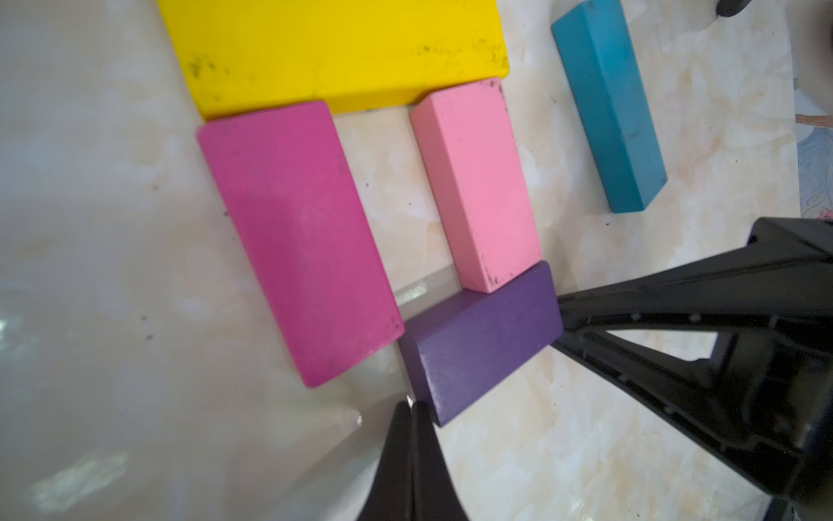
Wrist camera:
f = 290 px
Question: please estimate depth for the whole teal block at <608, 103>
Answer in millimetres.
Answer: Approx. 124 mm.

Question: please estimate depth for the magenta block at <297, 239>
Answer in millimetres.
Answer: Approx. 66 mm.

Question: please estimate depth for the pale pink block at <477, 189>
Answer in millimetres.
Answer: Approx. 90 mm.

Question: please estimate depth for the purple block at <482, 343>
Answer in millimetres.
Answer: Approx. 92 mm.

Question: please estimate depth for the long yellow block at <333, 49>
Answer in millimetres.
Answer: Approx. 68 mm.

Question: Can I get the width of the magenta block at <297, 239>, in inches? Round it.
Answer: Approx. 1 in.

